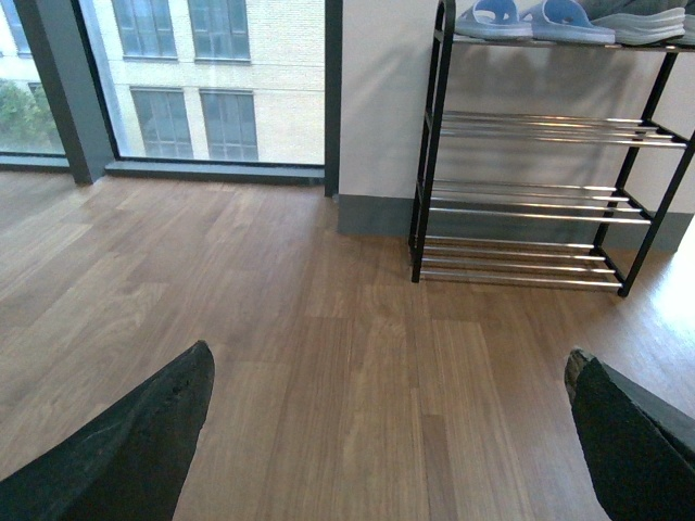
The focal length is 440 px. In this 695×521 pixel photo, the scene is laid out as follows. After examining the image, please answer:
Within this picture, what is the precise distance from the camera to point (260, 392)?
0.739 m

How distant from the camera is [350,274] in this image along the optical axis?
1.058 m

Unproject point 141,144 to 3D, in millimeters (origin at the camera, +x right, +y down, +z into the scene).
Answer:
(-850, -504, 1783)

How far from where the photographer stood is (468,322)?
2.937 feet

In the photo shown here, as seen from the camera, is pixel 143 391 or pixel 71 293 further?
pixel 71 293

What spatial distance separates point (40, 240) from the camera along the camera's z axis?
47.25 inches

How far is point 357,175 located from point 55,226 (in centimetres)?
90.6

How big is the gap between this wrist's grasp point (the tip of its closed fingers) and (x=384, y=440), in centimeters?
61.3

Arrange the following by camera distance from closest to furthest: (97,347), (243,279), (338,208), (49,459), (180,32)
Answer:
1. (49,459)
2. (97,347)
3. (243,279)
4. (338,208)
5. (180,32)

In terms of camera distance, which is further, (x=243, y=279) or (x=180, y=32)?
(x=180, y=32)

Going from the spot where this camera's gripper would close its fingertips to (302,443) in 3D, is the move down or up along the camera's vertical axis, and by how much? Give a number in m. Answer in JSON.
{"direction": "down", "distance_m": 0.248}

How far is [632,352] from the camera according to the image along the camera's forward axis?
0.819 metres

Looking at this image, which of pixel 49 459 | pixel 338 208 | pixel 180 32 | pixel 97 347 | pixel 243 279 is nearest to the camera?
pixel 49 459

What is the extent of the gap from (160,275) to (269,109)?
89.2 cm

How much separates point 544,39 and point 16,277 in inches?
49.49

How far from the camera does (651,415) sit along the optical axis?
0.075 metres

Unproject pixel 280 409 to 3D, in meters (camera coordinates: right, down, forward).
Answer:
(-0.108, 0.235, 0.709)

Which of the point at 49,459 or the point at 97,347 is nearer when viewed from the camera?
the point at 49,459

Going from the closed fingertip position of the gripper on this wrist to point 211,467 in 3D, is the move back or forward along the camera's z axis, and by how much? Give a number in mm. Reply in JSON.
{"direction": "forward", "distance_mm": 521}

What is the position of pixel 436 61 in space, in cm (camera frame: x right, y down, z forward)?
(20.0, -46.1, 96.8)

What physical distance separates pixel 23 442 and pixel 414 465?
0.590m

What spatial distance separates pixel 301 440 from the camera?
2.169ft

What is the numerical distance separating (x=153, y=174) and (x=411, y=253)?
3.545 feet

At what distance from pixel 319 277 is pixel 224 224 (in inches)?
16.34

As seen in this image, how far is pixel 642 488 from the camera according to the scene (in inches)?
2.97

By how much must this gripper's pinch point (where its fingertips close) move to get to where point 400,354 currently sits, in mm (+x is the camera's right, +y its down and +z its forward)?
(91, 144, 715)

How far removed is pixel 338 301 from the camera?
0.961m
